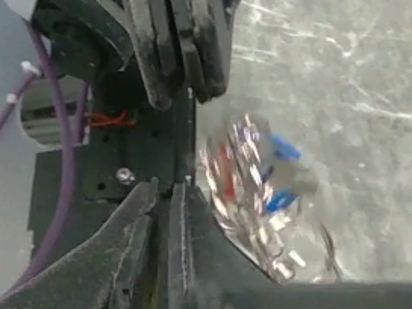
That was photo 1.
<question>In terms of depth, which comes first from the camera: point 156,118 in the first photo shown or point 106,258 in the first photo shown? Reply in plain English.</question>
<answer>From the camera's viewpoint, the closer of point 156,118 in the first photo shown and point 106,258 in the first photo shown is point 106,258 in the first photo shown.</answer>
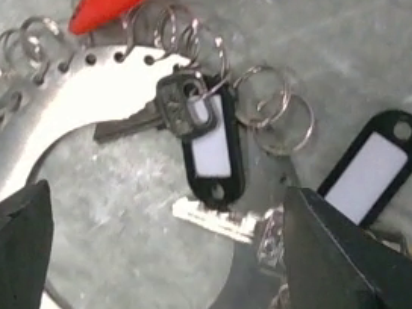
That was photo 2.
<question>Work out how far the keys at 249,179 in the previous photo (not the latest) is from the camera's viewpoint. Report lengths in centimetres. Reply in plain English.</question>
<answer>The keys at 249,179 in the previous photo (not the latest) lies at roughly 46.8 cm from the camera.</answer>
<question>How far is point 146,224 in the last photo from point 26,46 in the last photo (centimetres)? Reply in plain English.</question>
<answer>Measured point to point, point 146,224 in the last photo and point 26,46 in the last photo are 8.4 cm apart.</answer>
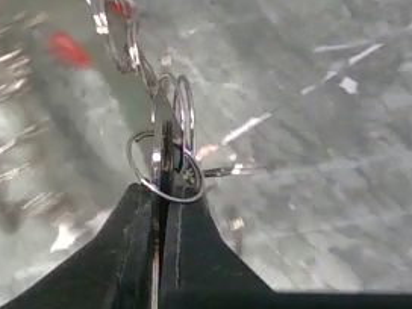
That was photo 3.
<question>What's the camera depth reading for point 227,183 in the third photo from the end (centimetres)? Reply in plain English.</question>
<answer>Point 227,183 in the third photo from the end has a depth from the camera of 47.0 cm.</answer>
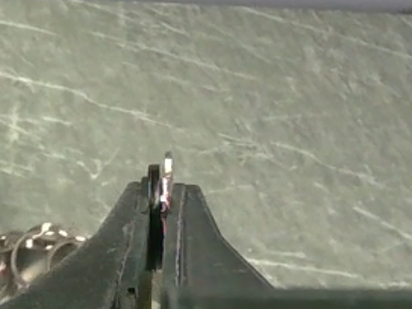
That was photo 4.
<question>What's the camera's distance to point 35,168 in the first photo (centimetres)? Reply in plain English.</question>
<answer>The camera depth at point 35,168 in the first photo is 51.2 cm.</answer>
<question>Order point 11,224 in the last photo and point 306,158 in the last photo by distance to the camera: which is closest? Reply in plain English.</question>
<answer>Depth-wise, of point 11,224 in the last photo and point 306,158 in the last photo, the nearer is point 11,224 in the last photo.</answer>
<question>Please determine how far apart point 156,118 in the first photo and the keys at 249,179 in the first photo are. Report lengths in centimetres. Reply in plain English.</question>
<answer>Measured point to point, point 156,118 in the first photo and the keys at 249,179 in the first photo are 8.7 cm apart.</answer>
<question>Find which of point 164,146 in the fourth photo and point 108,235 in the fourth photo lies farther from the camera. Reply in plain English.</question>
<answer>Of point 164,146 in the fourth photo and point 108,235 in the fourth photo, the one sitting further away is point 164,146 in the fourth photo.</answer>
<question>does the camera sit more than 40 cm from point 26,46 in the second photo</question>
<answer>no</answer>
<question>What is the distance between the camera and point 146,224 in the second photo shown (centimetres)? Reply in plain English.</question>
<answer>Looking through the camera, point 146,224 in the second photo shown is about 25.4 cm away.</answer>
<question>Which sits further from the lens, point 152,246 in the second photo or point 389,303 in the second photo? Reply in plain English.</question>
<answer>Seen from the camera, of point 389,303 in the second photo and point 152,246 in the second photo the further one is point 152,246 in the second photo.</answer>
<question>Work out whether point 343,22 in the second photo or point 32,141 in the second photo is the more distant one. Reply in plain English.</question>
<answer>Between point 343,22 in the second photo and point 32,141 in the second photo, the one lying at greater depth is point 32,141 in the second photo.</answer>
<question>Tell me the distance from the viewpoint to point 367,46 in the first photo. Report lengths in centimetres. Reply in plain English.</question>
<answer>The camera is separated from point 367,46 in the first photo by 49.7 cm.</answer>
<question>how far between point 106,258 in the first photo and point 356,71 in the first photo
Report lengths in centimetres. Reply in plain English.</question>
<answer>Measured in 3D, the distance from point 106,258 in the first photo to point 356,71 in the first photo is 41.8 cm.</answer>
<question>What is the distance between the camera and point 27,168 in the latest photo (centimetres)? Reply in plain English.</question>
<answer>The camera sees point 27,168 in the latest photo at a depth of 58.0 cm.</answer>
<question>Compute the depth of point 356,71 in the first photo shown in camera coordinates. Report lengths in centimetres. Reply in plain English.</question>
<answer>Point 356,71 in the first photo shown sits 48.8 cm from the camera.</answer>
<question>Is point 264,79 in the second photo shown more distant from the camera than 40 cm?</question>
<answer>no</answer>
